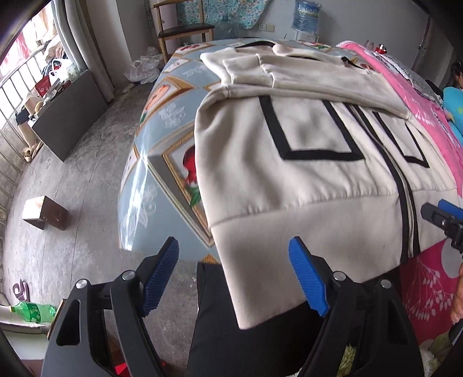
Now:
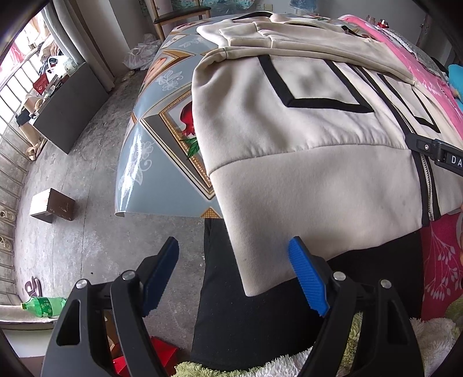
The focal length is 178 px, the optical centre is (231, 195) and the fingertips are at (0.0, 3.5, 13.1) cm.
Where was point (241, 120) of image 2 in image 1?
[240, 173]
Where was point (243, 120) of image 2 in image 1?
[242, 174]
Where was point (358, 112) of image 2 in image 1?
[349, 161]
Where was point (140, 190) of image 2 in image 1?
[145, 232]
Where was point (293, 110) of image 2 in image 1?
[288, 163]
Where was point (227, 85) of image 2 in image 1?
[228, 132]
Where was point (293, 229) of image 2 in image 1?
[280, 276]
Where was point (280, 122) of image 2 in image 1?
[275, 177]
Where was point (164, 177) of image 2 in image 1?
[167, 222]
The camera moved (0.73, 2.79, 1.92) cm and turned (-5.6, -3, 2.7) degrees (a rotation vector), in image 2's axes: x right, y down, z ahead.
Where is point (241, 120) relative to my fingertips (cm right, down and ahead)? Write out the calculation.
Same point in image 1: (240, 173)
Lens distortion: too large to triangulate
Estimated depth ≈ 14.0 cm
Right of the camera ≈ 0.8 cm
Down from the camera ≈ -6.3 cm
From the fingertips = (right, down, depth) - fingertips = (0.8, -6.3, 14.0) - (0.0, 3.5, 13.1) = (0.8, -9.8, 0.9) cm
Would the fingertips close on that exact spot? no
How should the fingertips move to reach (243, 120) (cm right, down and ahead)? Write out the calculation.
Same point in image 1: (242, 174)
Lens distortion: too large to triangulate
Estimated depth ≈ 14.0 cm
Right of the camera ≈ 1.0 cm
Down from the camera ≈ -6.3 cm
From the fingertips = (right, down, depth) - fingertips = (1.0, -6.3, 14.0) - (0.0, 3.5, 13.1) = (1.0, -9.8, 0.9) cm
Would the fingertips close on that exact spot? no
